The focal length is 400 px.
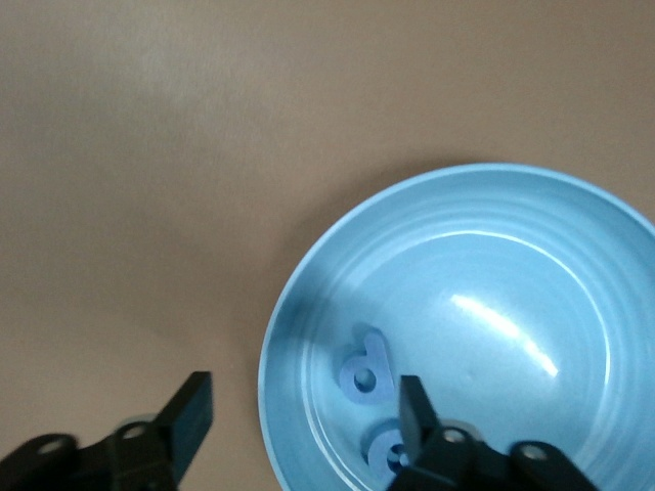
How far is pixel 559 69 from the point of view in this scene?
18.3cm

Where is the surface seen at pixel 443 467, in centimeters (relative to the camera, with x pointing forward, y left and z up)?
(9.3, -2.7, -5.1)

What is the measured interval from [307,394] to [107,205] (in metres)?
0.133

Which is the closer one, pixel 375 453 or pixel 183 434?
pixel 183 434

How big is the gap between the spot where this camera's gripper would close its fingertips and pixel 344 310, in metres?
0.045

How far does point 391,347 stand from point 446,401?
38 millimetres

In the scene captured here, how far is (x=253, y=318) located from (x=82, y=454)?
0.095 meters

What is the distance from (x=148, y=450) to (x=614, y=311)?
0.653 ft

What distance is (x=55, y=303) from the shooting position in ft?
0.639

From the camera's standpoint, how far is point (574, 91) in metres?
0.184

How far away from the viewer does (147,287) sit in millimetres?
194

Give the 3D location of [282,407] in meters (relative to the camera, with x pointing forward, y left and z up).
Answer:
(0.183, 0.022, -0.073)

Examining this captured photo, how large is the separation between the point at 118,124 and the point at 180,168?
0.036 m

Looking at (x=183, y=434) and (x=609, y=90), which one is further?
(x=609, y=90)

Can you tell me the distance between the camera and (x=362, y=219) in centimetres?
17.7

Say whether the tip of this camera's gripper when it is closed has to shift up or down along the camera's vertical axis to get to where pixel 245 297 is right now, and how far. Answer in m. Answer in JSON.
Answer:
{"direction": "up", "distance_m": 0.039}

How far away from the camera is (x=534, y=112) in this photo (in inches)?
7.28

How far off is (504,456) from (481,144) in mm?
134

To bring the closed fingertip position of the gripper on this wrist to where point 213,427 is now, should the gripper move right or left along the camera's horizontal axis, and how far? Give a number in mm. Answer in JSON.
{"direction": "left", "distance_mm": 49}

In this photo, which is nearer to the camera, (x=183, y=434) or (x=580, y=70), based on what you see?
(x=183, y=434)

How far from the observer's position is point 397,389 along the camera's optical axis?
0.630 ft

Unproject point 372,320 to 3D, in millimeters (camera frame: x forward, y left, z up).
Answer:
(190, -20, -34)

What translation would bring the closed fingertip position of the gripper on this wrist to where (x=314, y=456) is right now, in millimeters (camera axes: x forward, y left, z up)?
(23, -3, -36)

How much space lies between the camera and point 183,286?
0.634 feet

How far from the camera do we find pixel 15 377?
0.198m
